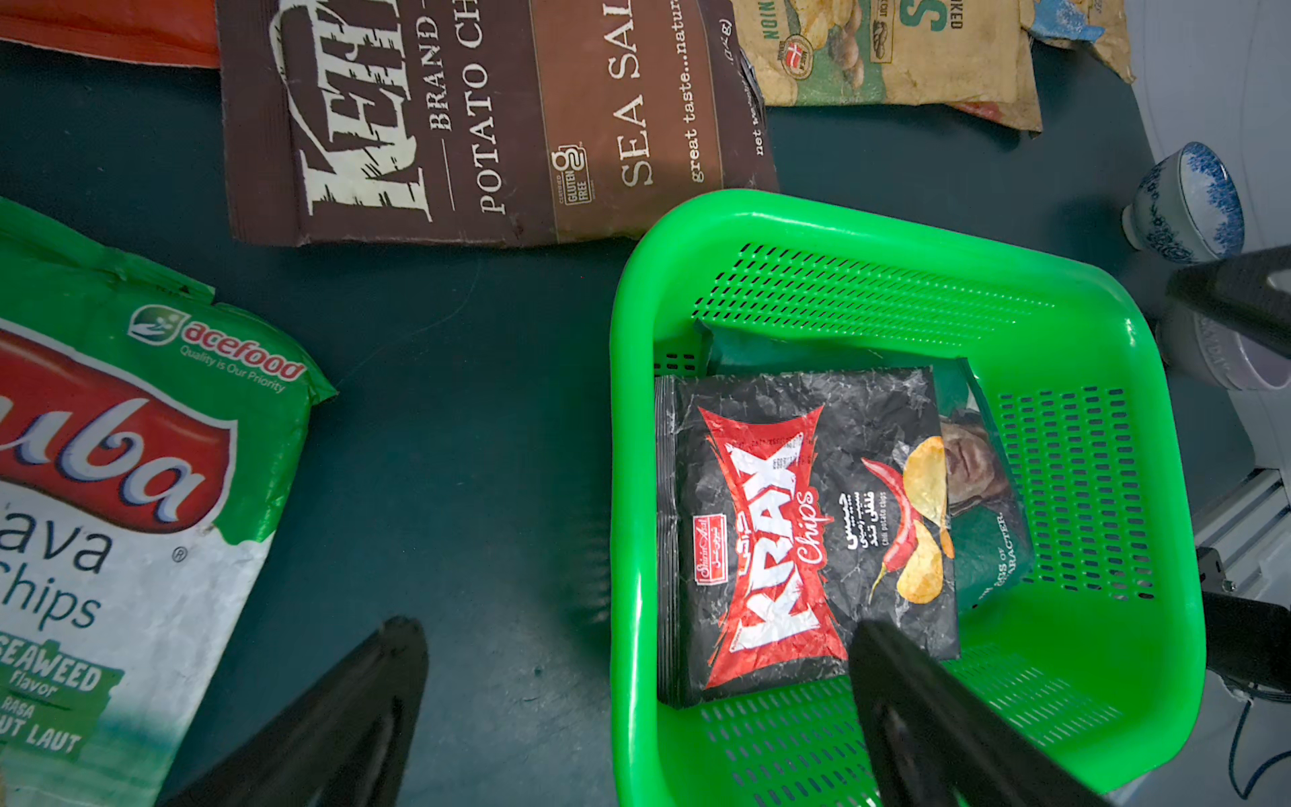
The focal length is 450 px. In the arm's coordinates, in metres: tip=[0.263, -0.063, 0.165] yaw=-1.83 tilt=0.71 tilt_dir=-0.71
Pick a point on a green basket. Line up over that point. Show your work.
Green basket: pixel (1082, 660)
Going straight down, the gripper lands at: (535, 542)
Gap right in the picture ≈ 0.341 m
Gap up in the picture ≈ -0.080 m
Picture right, in the arm's axes = (cos(yaw), sin(yaw)) = (cos(-1.83), sin(-1.83)) = (-0.256, -0.967)
Picture up, in the arm's axes = (-sin(yaw), cos(yaw)) = (0.967, -0.256)
Move = gap right × picture right + gap up × picture up = 0.341 × (-0.256, -0.967) + (-0.080) × (0.967, -0.256) = (-0.165, -0.309) m
Target = tip + move = (0.263, -0.063) + (-0.165, -0.309) = (0.098, -0.372) m
Distance to move = √((-0.165)² + (-0.309)²) = 0.350 m
Lined up before moving (within 0.02 m)? 0.350 ≥ 0.02, so no
